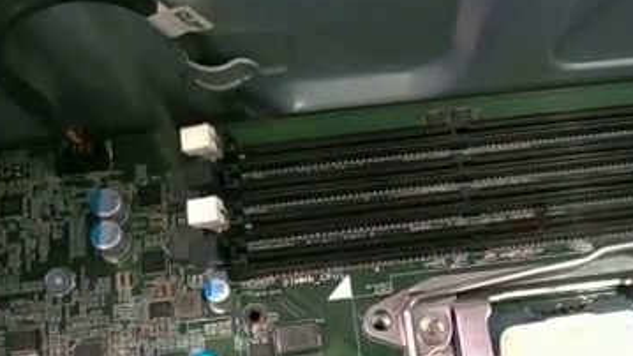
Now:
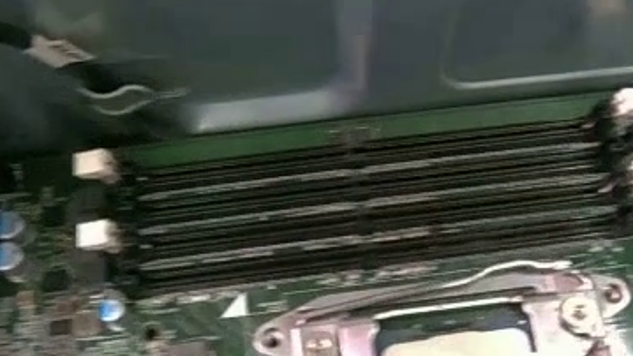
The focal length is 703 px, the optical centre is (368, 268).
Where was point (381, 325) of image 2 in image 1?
[494, 307]
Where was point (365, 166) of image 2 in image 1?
[469, 147]
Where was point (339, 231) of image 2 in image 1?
[445, 212]
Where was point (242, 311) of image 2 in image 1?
[348, 293]
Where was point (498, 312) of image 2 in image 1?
[611, 295]
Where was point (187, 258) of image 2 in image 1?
[291, 238]
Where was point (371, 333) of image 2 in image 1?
[486, 316]
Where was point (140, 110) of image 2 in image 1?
[242, 85]
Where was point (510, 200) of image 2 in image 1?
[616, 182]
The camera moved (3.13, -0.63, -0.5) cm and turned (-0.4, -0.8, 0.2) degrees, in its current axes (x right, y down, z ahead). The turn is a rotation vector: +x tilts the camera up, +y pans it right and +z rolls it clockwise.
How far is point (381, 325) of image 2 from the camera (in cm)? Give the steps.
Same point in image 1: (494, 307)
Lens distortion: small
With the camera's turn undone = (494, 307) rotated by (0.4, 0.8, -0.2) degrees = (504, 302)
Shift in x = 504 − 381 = 123 px
Pixels from centre = 504 − 368 = 136 px
Depth = (focal length × move right − pixels from centre × move ahead) ÷ shift = (703 × 3.13 − 136 × (-0.5)) ÷ 123 = (2200.39 − (-68)) ÷ 123 = 2268.39 ÷ 123 = 18.4 cm
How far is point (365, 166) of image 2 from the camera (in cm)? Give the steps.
Same point in image 1: (469, 147)
Lens distortion: small
With the camera's turn undone = (469, 147) rotated by (0.4, 0.8, -0.2) degrees = (479, 141)
Shift in x = 479 − 365 = 114 px
Pixels from centre = 479 − 368 = 111 px
Depth = (focal length × move right − pixels from centre × move ahead) ÷ shift = (703 × 3.13 − 111 × (-0.5)) ÷ 114 = (2200.39 − (-55.5)) ÷ 114 = 2255.89 ÷ 114 = 19.8 cm
